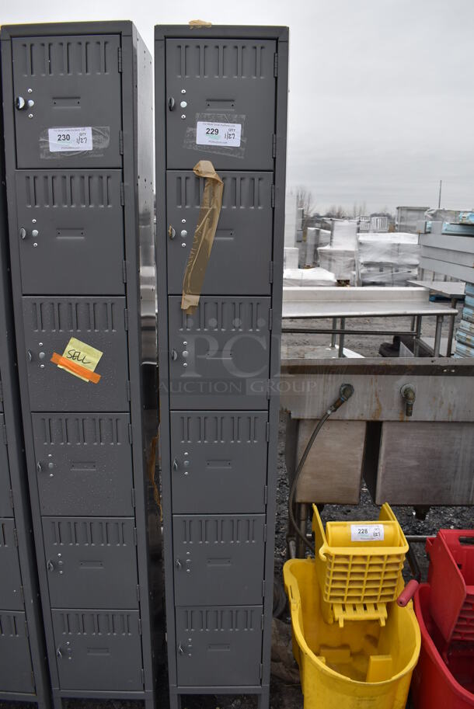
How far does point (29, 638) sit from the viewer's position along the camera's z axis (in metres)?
2.10

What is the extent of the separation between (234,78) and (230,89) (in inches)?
1.5

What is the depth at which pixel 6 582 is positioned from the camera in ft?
6.72

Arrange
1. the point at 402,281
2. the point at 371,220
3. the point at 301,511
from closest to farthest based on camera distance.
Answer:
1. the point at 301,511
2. the point at 402,281
3. the point at 371,220

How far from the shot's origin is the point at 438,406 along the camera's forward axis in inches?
103

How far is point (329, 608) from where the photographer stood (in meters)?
2.18

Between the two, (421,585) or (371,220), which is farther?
(371,220)

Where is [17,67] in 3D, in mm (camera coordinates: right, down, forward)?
(-724, -946, 1678)

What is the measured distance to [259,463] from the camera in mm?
1963

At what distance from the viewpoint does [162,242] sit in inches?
69.4

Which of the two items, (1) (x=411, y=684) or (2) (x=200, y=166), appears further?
(1) (x=411, y=684)

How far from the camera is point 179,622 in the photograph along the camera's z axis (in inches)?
82.5

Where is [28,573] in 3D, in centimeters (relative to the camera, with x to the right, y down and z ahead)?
(-83, 87, 203)

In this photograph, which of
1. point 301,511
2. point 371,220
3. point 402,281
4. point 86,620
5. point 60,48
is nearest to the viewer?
point 60,48

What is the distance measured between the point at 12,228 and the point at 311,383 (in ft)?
4.94

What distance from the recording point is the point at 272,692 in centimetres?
229

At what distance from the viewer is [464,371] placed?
2.55 meters

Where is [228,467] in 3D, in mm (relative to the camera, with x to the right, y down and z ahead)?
(-35, 439, 1967)

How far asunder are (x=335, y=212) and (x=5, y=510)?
1298 inches

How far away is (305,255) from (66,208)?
38.7 ft

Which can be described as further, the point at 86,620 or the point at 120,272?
the point at 86,620

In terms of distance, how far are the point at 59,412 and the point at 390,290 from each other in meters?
3.97

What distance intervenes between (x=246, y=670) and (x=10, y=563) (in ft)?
3.52
